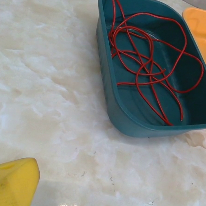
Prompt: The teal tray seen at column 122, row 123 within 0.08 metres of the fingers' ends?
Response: No

